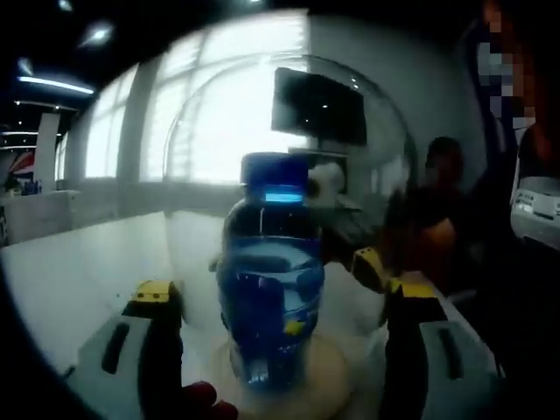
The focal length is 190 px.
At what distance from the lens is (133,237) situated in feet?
1.68

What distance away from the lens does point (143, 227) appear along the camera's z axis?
63.3 cm

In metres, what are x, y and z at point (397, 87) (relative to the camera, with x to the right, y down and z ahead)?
(0.832, -0.853, 0.977)

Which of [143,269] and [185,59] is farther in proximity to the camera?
[185,59]

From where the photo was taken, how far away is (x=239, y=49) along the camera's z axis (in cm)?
126.3

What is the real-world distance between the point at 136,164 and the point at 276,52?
1951 millimetres

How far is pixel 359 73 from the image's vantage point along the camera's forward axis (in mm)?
1043

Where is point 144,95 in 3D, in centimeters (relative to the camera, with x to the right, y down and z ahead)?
(-185.7, -143.1, 160.8)

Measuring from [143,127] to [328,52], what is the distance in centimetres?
213.6

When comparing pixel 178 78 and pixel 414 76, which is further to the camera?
pixel 178 78

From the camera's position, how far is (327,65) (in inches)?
43.24

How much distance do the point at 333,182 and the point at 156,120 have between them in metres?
2.19

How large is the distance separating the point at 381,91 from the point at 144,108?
256.6cm

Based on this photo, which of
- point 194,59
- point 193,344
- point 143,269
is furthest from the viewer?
point 194,59

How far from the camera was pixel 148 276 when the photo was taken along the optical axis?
1.017ft

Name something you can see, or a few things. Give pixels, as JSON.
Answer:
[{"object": "Mizone bottle", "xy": [269, 289]}]

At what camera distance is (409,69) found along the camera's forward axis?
3.017ft

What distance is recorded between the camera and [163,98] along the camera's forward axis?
1.51 metres
